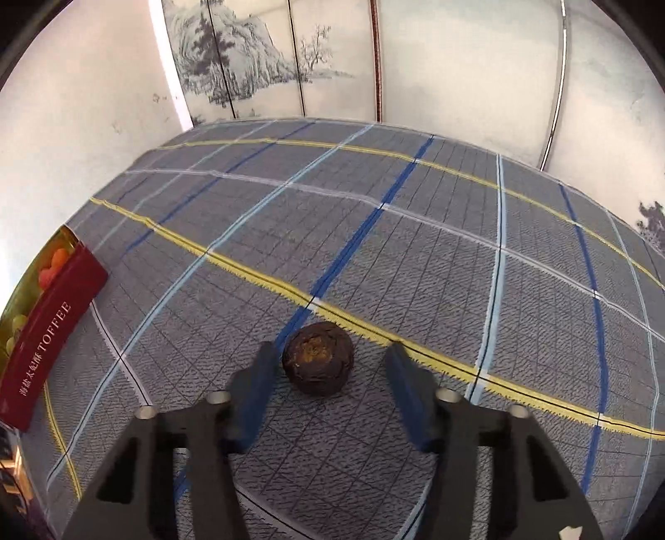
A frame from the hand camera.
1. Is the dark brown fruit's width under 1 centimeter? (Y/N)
N.
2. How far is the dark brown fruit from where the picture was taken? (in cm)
10.7 centimeters.
